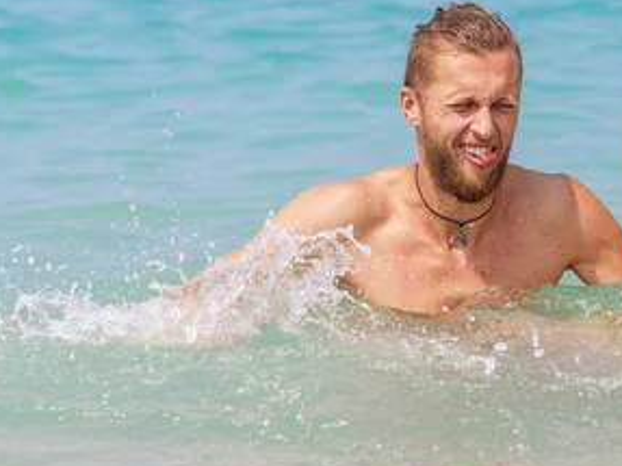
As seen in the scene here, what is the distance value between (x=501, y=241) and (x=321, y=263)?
2.10 ft

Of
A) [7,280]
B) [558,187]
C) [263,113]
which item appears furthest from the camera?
[263,113]

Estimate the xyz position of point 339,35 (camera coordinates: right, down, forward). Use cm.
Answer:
(25, -178, 1455)

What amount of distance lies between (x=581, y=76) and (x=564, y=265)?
646cm

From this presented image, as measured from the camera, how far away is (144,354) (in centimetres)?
530

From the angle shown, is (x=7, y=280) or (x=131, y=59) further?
(x=131, y=59)

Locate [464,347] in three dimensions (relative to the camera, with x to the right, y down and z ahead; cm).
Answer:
(48, 36, 507)

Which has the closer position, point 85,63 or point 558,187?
point 558,187

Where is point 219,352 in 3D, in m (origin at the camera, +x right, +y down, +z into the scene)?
(-0.30, 0.39, 5.27)

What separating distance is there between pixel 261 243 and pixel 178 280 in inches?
58.5

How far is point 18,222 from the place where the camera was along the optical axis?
25.3 ft

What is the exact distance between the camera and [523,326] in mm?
5238

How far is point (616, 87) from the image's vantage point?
11311 mm

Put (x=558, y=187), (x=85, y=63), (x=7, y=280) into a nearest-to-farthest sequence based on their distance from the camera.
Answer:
(x=558, y=187)
(x=7, y=280)
(x=85, y=63)

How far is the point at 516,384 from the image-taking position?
478 centimetres

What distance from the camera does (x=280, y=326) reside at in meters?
5.41

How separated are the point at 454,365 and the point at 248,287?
83 cm

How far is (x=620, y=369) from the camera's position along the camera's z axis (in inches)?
192

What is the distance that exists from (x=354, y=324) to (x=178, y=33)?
10364mm

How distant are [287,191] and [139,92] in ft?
11.9

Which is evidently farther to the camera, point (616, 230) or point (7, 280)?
point (7, 280)

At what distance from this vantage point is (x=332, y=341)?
17.3ft

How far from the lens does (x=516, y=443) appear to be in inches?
171
